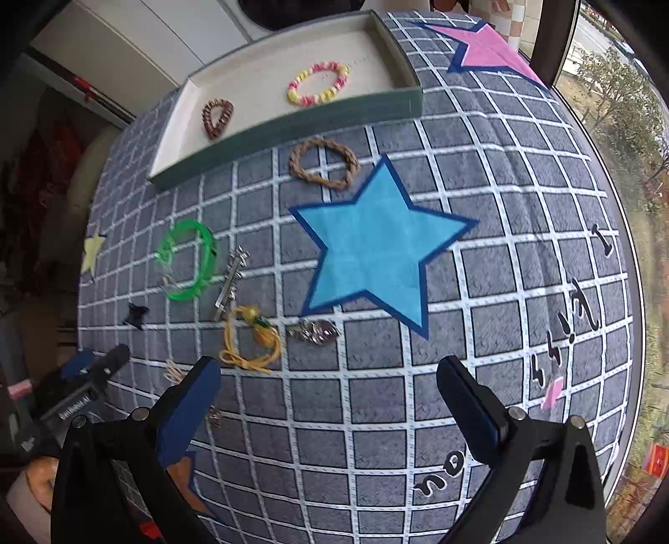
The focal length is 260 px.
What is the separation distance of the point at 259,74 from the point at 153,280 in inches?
11.35

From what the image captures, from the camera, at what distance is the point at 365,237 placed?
0.18 m

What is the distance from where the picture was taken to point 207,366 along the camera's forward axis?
91mm

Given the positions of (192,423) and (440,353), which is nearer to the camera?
(192,423)

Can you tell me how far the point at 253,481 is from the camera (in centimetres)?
17.3

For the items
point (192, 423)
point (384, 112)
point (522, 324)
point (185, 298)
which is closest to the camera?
point (192, 423)

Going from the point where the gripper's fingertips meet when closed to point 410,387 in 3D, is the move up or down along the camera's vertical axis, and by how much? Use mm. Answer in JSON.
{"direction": "down", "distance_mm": 30}

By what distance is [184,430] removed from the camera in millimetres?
66

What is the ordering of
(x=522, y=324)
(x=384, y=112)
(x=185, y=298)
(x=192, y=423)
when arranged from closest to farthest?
(x=192, y=423) < (x=522, y=324) < (x=384, y=112) < (x=185, y=298)

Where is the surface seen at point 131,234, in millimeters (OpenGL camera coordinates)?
(-262, 69, -266)

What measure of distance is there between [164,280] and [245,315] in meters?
0.12

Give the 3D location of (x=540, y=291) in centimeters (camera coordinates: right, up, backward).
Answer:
(15.0, -0.4, -13.5)

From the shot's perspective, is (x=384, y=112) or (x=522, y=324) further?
(x=384, y=112)

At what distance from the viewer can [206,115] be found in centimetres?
22.6

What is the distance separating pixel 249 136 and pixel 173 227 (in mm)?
128

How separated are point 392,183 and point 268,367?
16.5 cm

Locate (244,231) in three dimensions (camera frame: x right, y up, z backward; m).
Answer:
(-0.070, 0.046, -0.207)

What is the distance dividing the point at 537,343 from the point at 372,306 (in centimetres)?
12.4

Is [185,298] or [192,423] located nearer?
[192,423]

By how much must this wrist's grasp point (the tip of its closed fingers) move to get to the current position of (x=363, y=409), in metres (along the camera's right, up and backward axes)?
(0.023, -0.047, -0.031)

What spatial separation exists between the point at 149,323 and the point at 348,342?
216mm

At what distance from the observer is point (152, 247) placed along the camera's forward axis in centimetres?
24.5

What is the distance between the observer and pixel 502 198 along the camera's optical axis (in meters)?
0.15

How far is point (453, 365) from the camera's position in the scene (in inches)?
3.48

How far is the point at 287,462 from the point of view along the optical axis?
0.17 meters

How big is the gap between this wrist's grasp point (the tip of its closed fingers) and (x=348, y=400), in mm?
56

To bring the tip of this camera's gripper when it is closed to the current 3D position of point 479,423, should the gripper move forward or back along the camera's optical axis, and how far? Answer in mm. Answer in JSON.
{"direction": "back", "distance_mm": 66}
